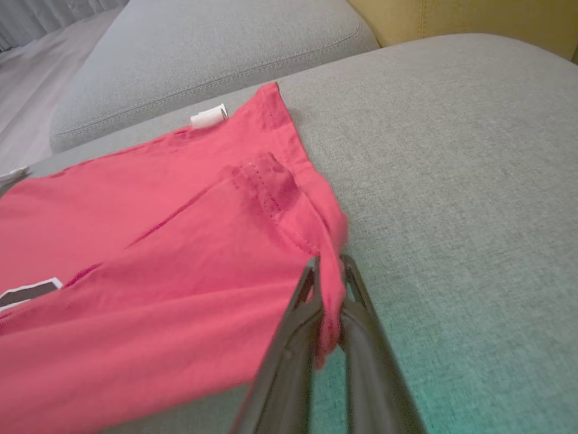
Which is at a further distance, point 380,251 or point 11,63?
point 11,63

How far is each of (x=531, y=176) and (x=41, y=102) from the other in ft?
7.163

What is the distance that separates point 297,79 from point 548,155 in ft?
0.772

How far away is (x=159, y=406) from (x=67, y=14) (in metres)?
3.943

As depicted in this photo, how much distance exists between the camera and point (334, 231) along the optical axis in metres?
0.134

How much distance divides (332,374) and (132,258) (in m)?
0.116

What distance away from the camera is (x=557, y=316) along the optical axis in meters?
0.106

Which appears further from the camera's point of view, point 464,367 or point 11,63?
point 11,63

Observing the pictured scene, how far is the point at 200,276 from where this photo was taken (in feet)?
0.499

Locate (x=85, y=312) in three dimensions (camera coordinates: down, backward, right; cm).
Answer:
(4.8, -15.5, -10.1)

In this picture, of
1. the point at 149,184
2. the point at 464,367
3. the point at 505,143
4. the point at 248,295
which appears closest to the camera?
the point at 464,367

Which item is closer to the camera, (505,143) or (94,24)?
(505,143)

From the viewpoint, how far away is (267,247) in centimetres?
15.0

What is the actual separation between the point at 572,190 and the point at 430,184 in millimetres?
75

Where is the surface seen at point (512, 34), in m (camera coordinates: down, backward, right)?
(-0.264, -0.397, 0.318)

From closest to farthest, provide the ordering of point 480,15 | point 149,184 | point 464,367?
1. point 464,367
2. point 149,184
3. point 480,15

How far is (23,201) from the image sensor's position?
24.6 centimetres

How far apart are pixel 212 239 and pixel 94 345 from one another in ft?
0.230

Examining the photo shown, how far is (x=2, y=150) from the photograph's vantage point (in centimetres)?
143.7

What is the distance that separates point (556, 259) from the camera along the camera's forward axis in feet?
0.396

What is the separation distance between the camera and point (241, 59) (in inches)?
17.79

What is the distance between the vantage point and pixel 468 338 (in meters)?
0.110

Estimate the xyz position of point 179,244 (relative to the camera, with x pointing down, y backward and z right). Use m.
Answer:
(0.015, -0.161, -0.056)
